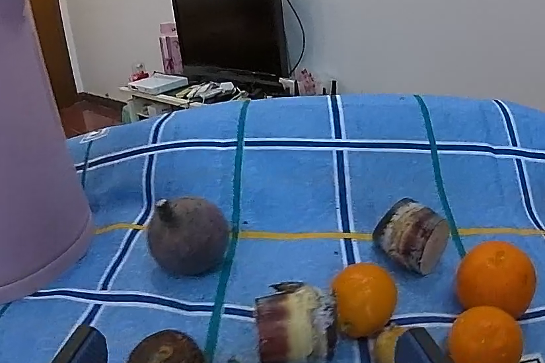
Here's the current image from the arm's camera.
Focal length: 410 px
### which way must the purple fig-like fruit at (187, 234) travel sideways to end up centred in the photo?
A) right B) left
A) right

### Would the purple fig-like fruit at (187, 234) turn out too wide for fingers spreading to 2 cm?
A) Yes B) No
A) Yes

